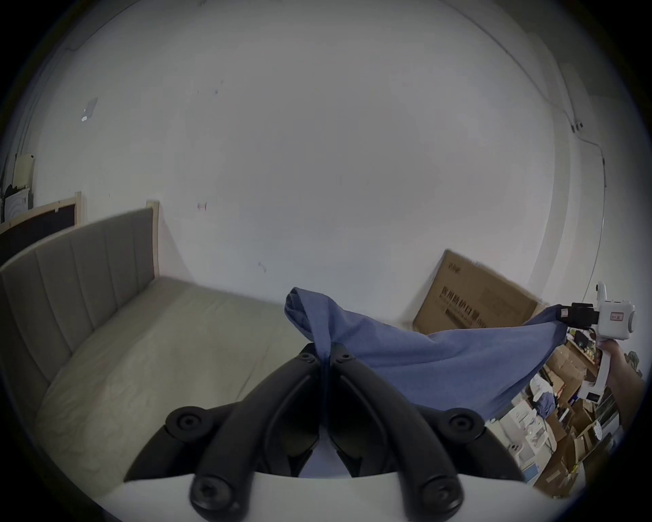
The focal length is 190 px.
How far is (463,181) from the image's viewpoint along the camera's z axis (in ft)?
2.726

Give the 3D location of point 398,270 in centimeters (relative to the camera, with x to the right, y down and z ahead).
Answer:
(37.9, 4.4, 96.2)

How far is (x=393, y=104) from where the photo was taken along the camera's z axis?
0.666 meters

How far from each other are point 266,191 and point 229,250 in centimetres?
31.8

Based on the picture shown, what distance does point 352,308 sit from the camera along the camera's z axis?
1006mm

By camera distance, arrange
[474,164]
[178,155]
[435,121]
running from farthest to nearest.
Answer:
[474,164] → [435,121] → [178,155]

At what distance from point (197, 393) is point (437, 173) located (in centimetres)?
129.1

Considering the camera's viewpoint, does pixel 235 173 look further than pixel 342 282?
No

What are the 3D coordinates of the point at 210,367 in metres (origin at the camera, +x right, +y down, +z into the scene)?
(-0.349, 0.320, 0.458)

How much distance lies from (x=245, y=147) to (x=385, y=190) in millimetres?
645

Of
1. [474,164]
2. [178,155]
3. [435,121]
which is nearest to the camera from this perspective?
[178,155]

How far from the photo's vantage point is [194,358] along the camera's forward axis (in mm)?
462

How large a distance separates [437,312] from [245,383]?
3.172ft

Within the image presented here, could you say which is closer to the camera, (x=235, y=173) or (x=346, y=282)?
(x=235, y=173)

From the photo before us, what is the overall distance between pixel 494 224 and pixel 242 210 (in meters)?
1.494

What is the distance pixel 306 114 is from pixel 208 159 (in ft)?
1.517

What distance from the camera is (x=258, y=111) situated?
61.9 cm

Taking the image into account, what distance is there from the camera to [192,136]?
0.601 meters

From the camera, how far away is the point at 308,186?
0.766 metres

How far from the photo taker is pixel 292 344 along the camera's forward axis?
681 mm

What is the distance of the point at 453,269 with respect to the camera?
2.884ft

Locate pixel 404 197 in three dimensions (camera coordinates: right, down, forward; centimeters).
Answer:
(37.0, -30.6, 83.2)

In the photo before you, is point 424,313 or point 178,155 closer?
point 178,155
